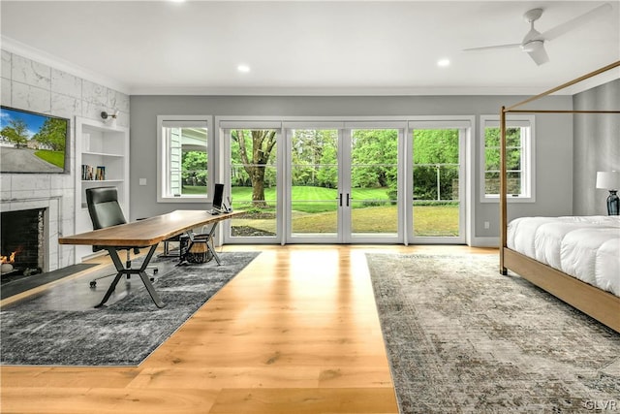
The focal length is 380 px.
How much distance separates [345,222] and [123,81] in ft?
13.7

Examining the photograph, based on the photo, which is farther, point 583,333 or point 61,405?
point 583,333

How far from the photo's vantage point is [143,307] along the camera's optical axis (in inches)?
123

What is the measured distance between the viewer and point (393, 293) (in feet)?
11.7

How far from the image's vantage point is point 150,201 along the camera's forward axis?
6352mm

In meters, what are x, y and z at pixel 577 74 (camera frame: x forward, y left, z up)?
(5.35, -3.77, 1.87)

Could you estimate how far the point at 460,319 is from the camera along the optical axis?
9.36 ft

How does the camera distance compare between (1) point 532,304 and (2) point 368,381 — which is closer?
(2) point 368,381

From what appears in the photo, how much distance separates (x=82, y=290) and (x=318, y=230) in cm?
372

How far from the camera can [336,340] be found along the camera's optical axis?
2.49m

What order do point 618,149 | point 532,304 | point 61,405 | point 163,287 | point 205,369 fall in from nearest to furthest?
point 61,405
point 205,369
point 532,304
point 163,287
point 618,149

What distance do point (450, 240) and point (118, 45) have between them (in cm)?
557

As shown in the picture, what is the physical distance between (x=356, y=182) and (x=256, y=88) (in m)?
2.27

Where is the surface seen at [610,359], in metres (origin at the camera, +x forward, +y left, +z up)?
(2.18, -1.72, -0.87)

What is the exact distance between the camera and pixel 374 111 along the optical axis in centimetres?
630

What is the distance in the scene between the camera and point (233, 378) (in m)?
2.00

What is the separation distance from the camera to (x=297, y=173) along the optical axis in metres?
6.50

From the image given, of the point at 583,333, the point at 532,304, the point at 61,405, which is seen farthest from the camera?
the point at 532,304

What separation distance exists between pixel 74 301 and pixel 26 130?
6.94 ft

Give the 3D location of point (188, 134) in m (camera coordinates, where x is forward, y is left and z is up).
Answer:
(6.41, 2.05, 1.22)

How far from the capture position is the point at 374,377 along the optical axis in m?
2.00

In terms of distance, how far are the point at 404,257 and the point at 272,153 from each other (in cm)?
279
